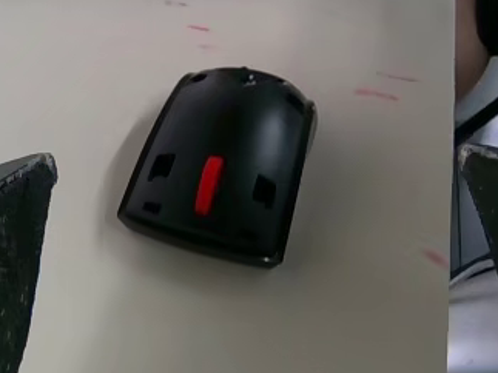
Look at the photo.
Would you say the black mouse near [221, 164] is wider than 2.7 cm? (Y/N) Y
